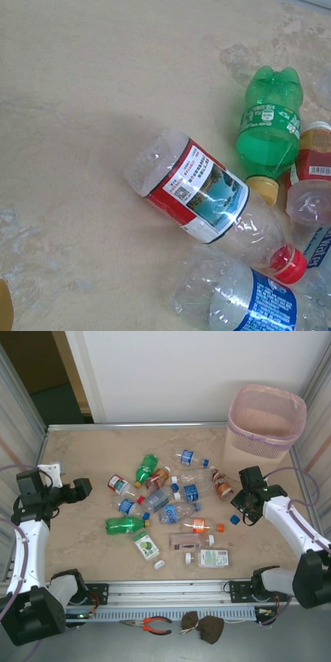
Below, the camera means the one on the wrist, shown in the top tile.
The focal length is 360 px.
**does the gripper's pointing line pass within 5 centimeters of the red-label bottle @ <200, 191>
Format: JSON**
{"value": false}

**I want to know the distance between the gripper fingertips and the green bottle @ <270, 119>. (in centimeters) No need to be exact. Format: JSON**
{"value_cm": 28}

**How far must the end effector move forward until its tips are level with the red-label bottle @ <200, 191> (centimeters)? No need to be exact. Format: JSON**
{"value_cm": 16}

